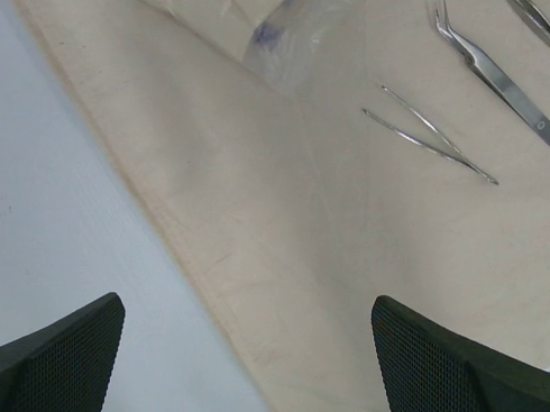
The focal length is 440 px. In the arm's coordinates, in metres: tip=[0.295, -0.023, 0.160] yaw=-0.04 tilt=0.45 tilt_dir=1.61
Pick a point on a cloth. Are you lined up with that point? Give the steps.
Cloth: at (295, 211)
Going straight down, the gripper lands at: (257, 180)
Offset right in the image ~ 0.026 m
Offset up in the image ~ -0.021 m
Image right, in the arm's axes = (cos(yaw), sin(yaw)) = (cos(-0.04), sin(-0.04)) = (0.999, -0.040)
Image up, in the arm's axes = (-sin(yaw), cos(yaw)) = (0.040, 0.999)
Move = offset right * image right + offset up * image up = 0.026 * (0.999, -0.040) + (-0.021) * (0.040, 0.999) = (0.025, -0.022) m
Goal = tip + move = (0.295, -0.023) + (0.025, -0.022) = (0.320, -0.045) m
Length of the move = sqrt(0.025**2 + (-0.022)**2) = 0.033 m
Lined up (within 0.02 m)? 0.033 >= 0.02, so no
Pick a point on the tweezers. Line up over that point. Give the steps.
Tweezers: at (480, 63)
Going straight down, the gripper lands at: (257, 180)
Offset right in the image ~ 0.127 m
Offset up in the image ~ 0.071 m
Image right, in the arm's axes = (cos(yaw), sin(yaw)) = (cos(-0.04), sin(-0.04)) = (0.999, -0.040)
Image up, in the arm's axes = (-sin(yaw), cos(yaw)) = (0.040, 0.999)
Move = offset right * image right + offset up * image up = 0.127 * (0.999, -0.040) + 0.071 * (0.040, 0.999) = (0.130, 0.066) m
Goal = tip + move = (0.295, -0.023) + (0.130, 0.066) = (0.425, 0.043) m
Length of the move = sqrt(0.130**2 + 0.066**2) = 0.146 m
Lined up to begin with (within 0.02 m)? 0.146 >= 0.02, so no
